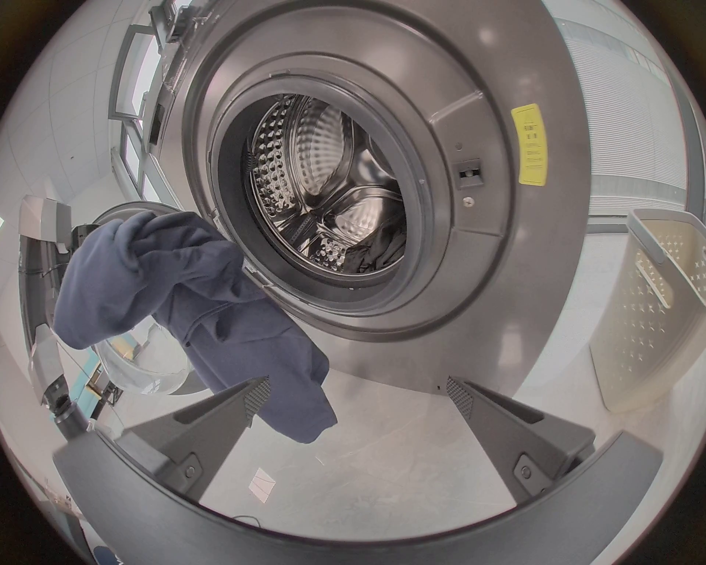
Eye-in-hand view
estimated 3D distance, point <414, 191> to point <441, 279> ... 9.2 cm
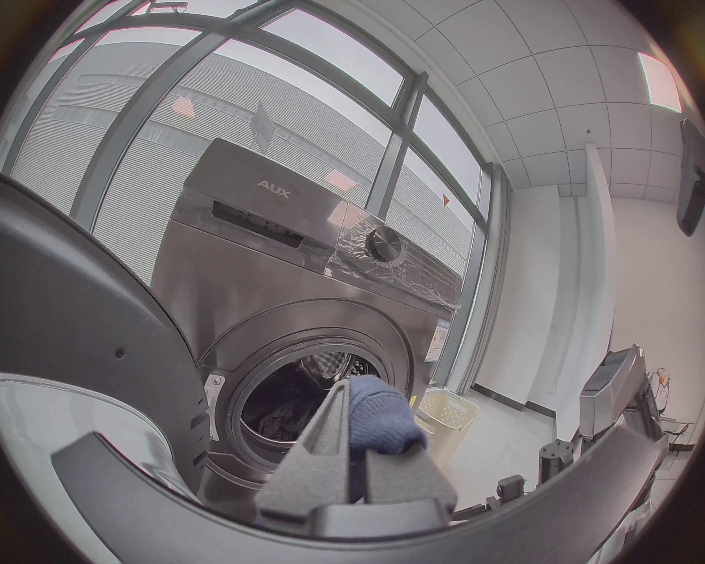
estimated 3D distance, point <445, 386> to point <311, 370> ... 192.7 cm
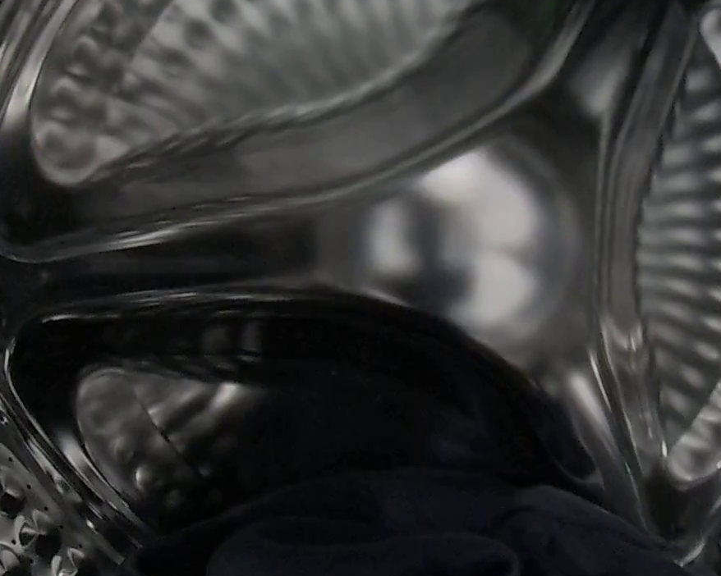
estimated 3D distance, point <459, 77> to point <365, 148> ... 4.4 cm
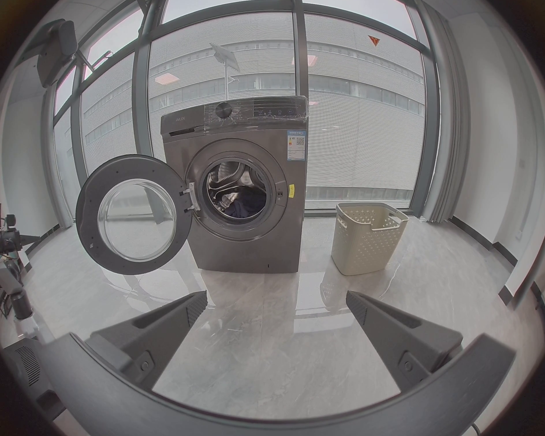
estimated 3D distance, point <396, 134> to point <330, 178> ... 85.1 cm
